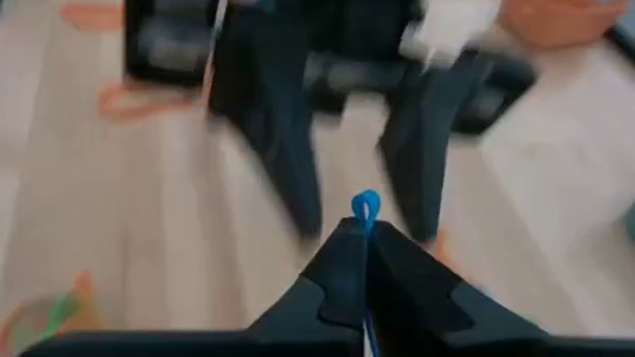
<question>Looking at this photo, what's the depth of the spot at x=450, y=230? Report lengths in millimetres. No need to be exact. Just the number.</question>
<answer>354</answer>
<question>Need the closer of the spot at x=20, y=320 and the spot at x=152, y=3 to the camera.</question>
<answer>spot at x=152, y=3</answer>
<question>What is the distance between the camera and the spot at x=570, y=32? Report lengths in millimetres. No need to be exact. Just the number.</question>
<answer>541</answer>
<question>Checking: how far is the spot at x=581, y=311 from my camera right now? Report lengths in millimetres. No need to be exact. Just the number.</question>
<answer>328</answer>
